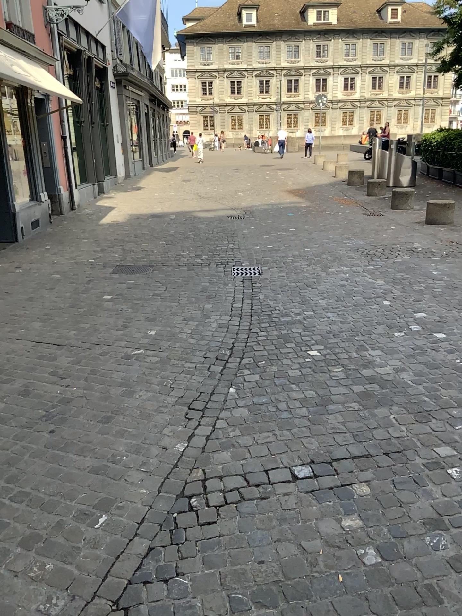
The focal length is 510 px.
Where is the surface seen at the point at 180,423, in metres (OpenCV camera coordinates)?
(-0.29, 0.72, 3.03)

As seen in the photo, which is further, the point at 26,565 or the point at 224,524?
the point at 224,524

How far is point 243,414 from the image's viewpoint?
3.12 meters

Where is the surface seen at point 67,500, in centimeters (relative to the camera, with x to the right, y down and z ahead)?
(-75, 92, 236)

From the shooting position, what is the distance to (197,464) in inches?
104

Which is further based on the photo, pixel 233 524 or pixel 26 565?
pixel 233 524

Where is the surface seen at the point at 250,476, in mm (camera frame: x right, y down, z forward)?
(99, 857, 2508)

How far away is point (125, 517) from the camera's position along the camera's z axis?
7.40 feet

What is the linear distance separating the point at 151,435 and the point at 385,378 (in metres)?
1.61

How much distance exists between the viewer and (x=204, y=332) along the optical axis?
14.7 ft

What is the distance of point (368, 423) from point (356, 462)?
391mm

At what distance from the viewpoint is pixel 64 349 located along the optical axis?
4.11 meters

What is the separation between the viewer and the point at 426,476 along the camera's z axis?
2404mm

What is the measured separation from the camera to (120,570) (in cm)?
198

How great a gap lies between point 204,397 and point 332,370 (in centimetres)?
94

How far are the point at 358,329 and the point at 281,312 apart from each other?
0.81 meters

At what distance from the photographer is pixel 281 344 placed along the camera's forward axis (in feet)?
13.6

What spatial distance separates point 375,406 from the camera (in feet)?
10.1

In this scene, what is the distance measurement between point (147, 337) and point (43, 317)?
1186mm

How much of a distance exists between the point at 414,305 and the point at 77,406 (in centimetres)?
323
